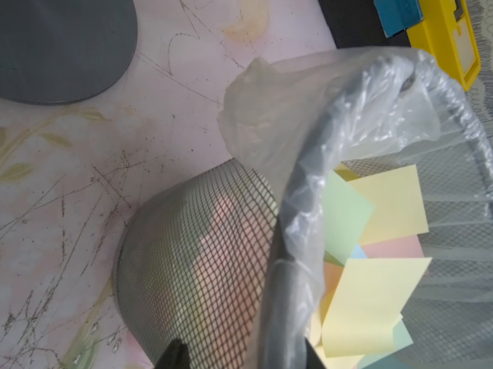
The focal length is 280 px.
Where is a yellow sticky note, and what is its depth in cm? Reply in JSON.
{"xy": [390, 188], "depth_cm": 21.0}
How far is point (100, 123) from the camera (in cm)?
29.5
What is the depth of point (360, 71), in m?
0.10
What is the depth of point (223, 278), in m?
0.14
